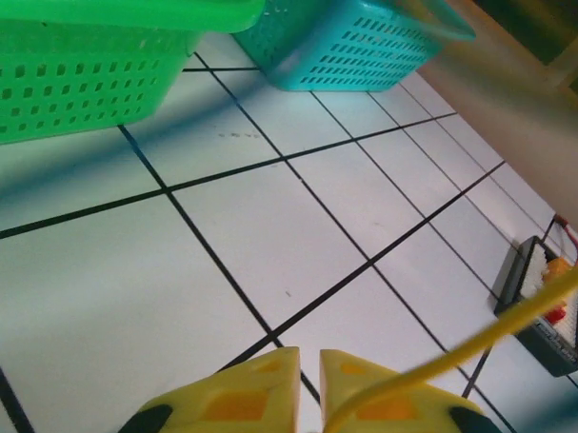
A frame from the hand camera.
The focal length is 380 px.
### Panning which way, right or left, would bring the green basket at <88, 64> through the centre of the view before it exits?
Left

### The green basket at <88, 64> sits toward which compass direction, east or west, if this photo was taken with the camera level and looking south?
East

